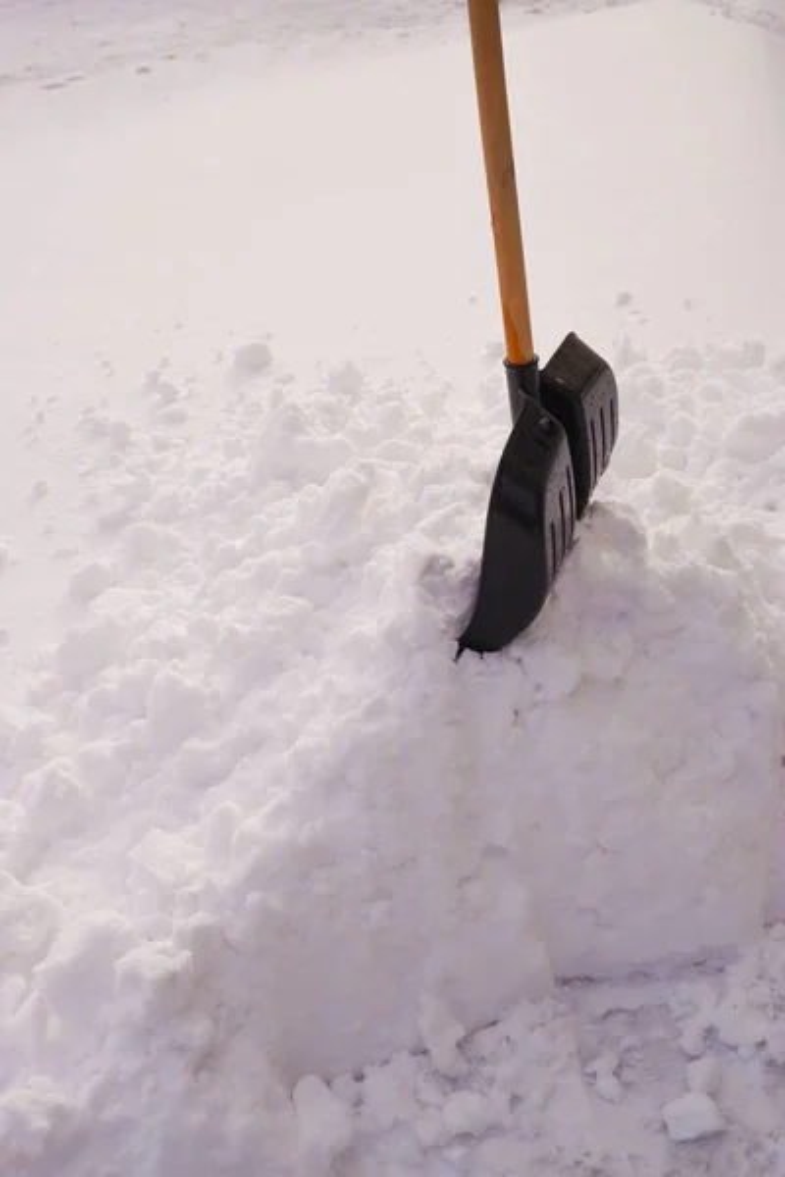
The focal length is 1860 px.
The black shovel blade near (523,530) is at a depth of 2.52 m.
